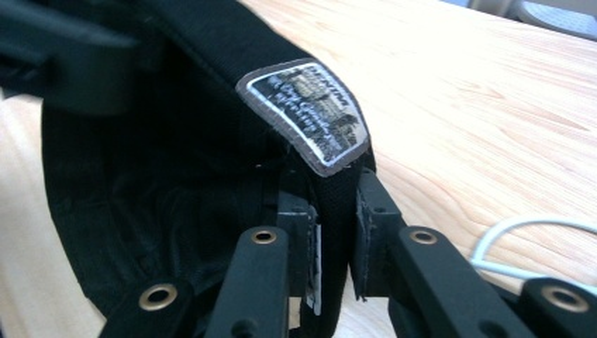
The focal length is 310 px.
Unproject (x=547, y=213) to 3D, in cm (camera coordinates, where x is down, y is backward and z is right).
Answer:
(3.1, -21.2, 17.4)

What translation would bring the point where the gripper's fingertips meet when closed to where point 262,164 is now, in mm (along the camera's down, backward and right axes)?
(-10, -107, -34)

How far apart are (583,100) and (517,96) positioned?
5.9 centimetres

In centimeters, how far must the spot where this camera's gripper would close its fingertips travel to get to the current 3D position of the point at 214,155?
13.2

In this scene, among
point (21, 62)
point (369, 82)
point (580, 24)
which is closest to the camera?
point (21, 62)

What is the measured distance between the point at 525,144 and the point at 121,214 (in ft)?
1.06

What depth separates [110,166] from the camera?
215mm

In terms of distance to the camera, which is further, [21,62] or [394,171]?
[394,171]

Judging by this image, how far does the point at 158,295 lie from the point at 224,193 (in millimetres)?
156

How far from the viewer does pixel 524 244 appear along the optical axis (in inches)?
7.78

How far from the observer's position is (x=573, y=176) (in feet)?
0.77

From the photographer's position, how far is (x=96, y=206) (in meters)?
0.21

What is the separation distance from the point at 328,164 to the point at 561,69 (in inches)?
15.28

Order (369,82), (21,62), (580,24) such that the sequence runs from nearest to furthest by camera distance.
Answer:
(21,62)
(369,82)
(580,24)

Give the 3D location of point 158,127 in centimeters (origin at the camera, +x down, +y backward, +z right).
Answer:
(-2.9, -21.8, -10.0)

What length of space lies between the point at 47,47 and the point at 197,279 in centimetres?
14.2

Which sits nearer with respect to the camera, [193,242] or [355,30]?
[193,242]

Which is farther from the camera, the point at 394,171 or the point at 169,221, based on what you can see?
the point at 394,171

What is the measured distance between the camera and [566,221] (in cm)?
20.4

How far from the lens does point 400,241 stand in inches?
2.76

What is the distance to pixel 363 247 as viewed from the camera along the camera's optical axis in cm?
8.0

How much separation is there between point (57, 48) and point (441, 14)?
474 mm

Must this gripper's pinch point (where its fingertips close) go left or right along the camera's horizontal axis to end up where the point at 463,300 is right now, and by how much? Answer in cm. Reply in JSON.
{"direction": "right", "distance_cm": 2.0}

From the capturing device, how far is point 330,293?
0.09m

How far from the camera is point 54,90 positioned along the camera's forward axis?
0.290ft

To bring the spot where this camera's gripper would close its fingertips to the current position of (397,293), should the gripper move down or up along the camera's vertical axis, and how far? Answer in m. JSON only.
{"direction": "down", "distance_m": 0.022}

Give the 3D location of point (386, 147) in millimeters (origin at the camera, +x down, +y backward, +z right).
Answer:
(-18, -260, 75)
